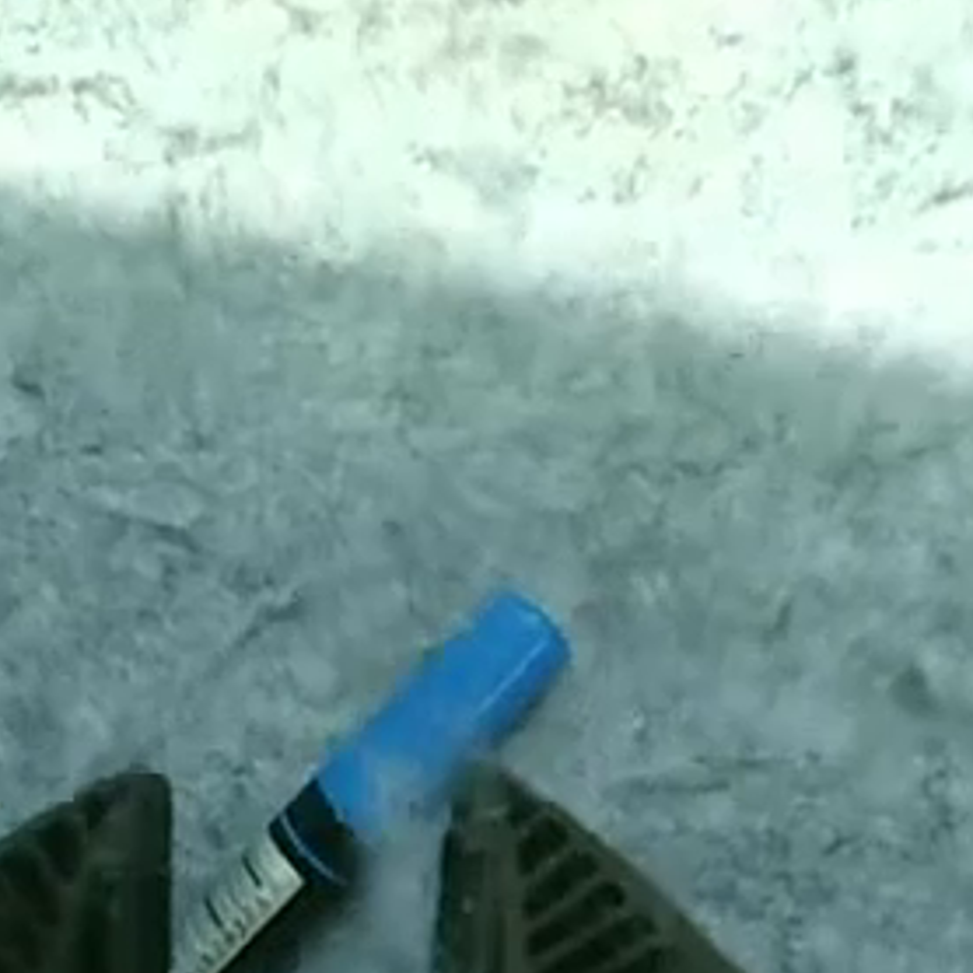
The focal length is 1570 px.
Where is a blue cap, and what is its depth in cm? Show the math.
Position in the image: (495, 670)
Opposite edges: (345, 816), (551, 617)
Apparent size = sqrt((551 - 345)**2 + (816 - 617)**2) = 286 px
Actual size ~ 2.7 cm
Distance from the camera = focal length * actual size / apparent size = 1570 * 2.7 / 286 = 14.8 cm
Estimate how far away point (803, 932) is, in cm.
15.0
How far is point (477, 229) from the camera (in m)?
0.152
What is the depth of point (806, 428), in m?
0.148
